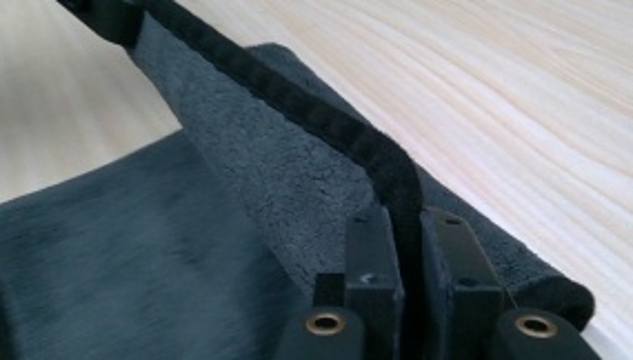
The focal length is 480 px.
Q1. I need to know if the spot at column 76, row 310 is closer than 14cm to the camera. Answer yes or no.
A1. No

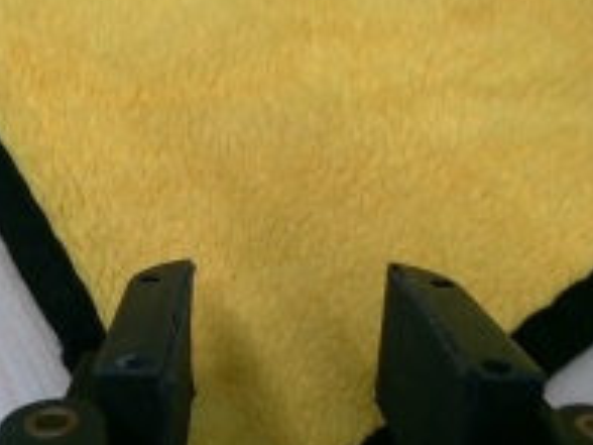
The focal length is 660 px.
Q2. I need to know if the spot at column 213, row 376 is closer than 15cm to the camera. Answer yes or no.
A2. Yes

